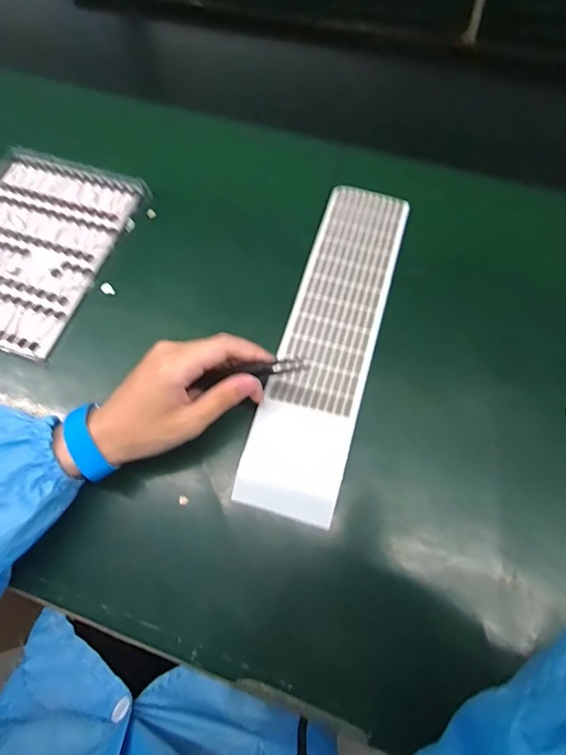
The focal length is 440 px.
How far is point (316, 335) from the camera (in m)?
0.39
